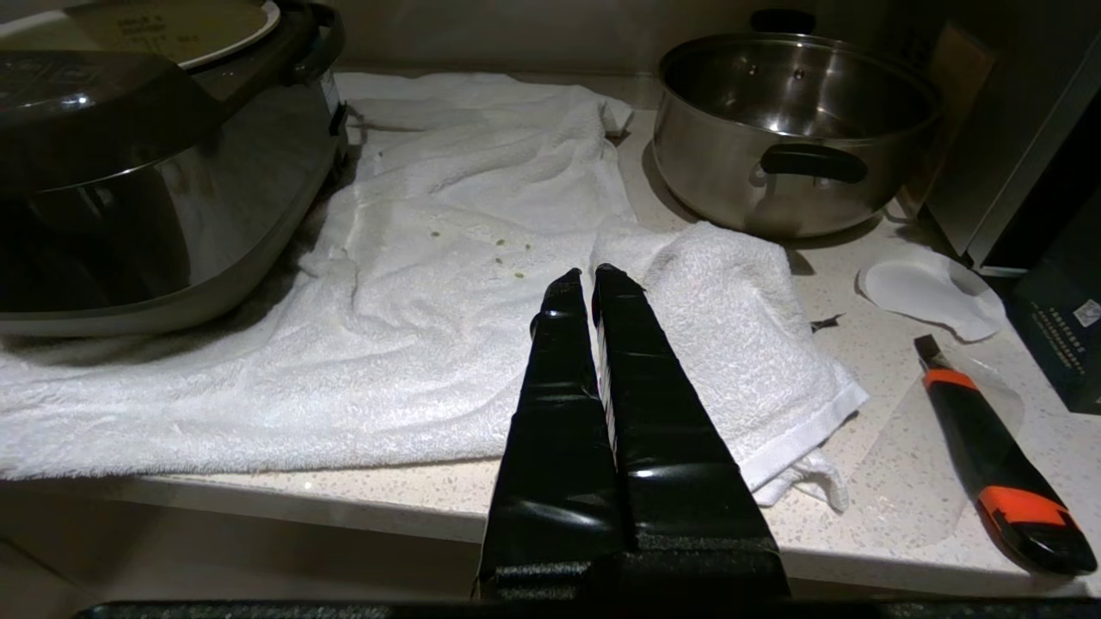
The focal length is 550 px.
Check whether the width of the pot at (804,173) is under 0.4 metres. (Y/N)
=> Y.
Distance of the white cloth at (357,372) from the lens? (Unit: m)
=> Roughly 0.391 metres.
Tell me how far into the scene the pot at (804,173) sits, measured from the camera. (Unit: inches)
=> Roughly 15.9 inches.
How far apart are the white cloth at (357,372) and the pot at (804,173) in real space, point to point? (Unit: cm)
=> Roughly 35.6 centimetres.
